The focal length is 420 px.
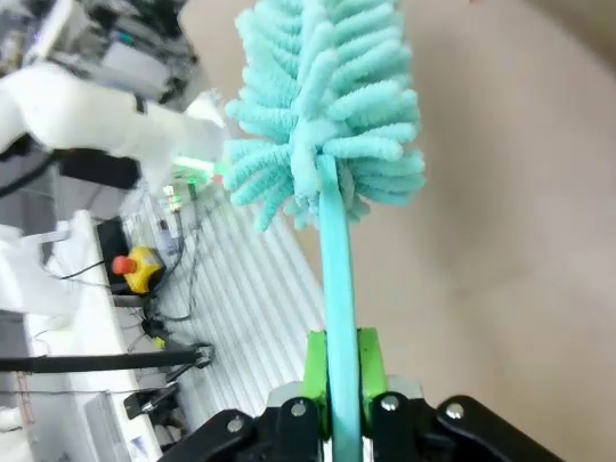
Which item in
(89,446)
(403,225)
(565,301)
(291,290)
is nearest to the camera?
(565,301)

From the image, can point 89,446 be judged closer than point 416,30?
No

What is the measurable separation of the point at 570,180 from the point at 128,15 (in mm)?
2096

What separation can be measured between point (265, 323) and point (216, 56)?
0.443 metres

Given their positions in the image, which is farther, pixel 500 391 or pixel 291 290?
pixel 291 290

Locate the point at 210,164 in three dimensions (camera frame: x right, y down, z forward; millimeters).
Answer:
(-183, -125, 761)

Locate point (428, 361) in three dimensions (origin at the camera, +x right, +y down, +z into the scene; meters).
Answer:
(0.115, 0.122, 0.369)

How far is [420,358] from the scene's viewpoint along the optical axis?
0.374 m

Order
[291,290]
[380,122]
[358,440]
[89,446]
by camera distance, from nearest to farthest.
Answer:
[358,440], [380,122], [291,290], [89,446]

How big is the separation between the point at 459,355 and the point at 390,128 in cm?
27.9

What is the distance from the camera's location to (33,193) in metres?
2.643

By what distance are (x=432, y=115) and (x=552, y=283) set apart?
0.198 m

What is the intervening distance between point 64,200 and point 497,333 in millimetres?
2944

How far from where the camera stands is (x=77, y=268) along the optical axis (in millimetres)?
861

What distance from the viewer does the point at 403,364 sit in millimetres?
384

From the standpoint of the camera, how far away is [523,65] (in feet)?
1.125

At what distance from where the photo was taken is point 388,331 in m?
0.399

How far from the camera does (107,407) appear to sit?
761 mm

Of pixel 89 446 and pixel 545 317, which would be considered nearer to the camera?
pixel 545 317

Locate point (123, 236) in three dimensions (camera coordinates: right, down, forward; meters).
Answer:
(-0.475, 0.012, 1.002)

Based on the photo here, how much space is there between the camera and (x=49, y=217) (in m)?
2.683

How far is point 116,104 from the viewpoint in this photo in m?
0.600

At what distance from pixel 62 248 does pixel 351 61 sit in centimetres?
97.8
